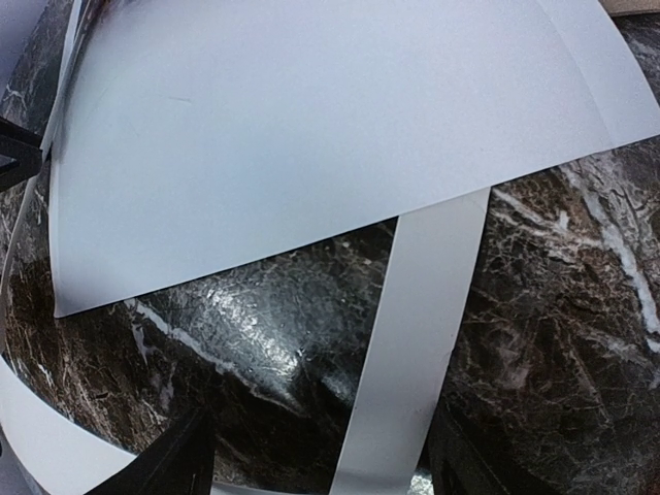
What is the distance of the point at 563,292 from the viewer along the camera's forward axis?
0.274ft

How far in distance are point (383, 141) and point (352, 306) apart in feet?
0.169

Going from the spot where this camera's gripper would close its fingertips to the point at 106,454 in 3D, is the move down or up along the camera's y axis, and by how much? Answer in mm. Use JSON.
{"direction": "down", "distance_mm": 75}

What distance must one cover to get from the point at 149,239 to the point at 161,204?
1.7 centimetres

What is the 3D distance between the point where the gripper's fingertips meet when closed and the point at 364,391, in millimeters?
19

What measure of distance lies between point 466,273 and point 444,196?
0.075 ft

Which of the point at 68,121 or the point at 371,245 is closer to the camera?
the point at 371,245

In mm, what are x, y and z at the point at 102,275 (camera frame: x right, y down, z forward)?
(-114, 14, 161)

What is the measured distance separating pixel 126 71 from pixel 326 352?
183 millimetres

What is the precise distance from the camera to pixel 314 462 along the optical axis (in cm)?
11.1

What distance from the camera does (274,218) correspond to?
0.117 m

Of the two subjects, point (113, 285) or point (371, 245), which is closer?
point (371, 245)

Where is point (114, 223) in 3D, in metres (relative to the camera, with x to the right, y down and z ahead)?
(-0.103, -0.012, 0.156)

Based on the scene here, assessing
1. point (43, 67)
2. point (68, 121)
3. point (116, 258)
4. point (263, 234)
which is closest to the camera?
point (263, 234)

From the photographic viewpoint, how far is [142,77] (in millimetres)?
155

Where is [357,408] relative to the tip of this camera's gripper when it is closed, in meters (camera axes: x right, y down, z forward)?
(0.011, 0.000, 0.012)

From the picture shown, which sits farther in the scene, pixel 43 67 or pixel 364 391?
pixel 43 67

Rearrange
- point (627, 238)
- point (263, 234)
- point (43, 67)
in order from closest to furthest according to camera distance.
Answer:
point (627, 238)
point (263, 234)
point (43, 67)

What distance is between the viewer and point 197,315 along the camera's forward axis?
13.4 centimetres

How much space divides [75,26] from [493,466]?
0.379 meters

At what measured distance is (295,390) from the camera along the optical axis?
115 mm

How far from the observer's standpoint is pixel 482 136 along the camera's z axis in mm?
90

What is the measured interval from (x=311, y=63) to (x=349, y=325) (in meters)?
0.091

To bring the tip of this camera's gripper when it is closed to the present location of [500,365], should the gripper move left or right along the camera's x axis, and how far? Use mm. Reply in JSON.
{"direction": "right", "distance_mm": 52}

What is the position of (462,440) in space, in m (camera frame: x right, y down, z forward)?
(0.034, 0.045, 0.070)

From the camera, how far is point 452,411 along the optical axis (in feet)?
0.276

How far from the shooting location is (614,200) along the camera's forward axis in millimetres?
78
